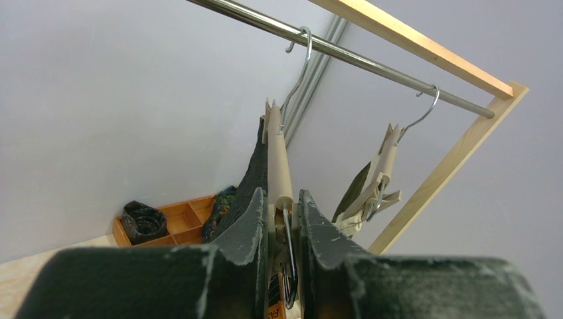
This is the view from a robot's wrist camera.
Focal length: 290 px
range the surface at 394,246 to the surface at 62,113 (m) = 0.697
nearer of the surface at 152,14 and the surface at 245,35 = surface at 152,14
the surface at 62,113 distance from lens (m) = 0.438
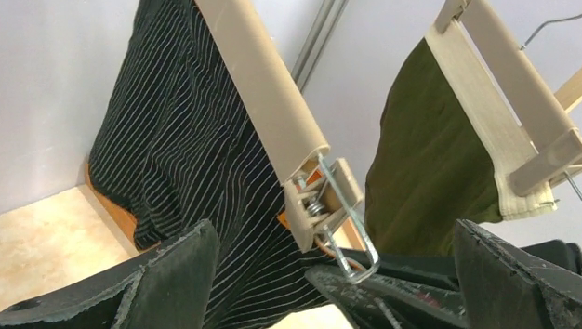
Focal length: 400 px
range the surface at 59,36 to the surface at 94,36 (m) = 0.037
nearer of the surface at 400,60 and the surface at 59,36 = surface at 59,36
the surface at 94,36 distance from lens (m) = 0.500
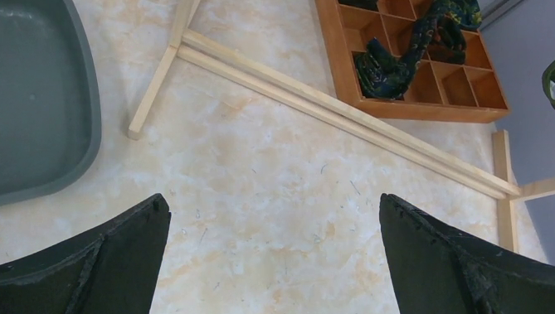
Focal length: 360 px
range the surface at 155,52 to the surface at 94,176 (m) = 0.180
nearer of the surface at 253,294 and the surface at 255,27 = surface at 253,294
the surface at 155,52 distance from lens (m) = 0.460
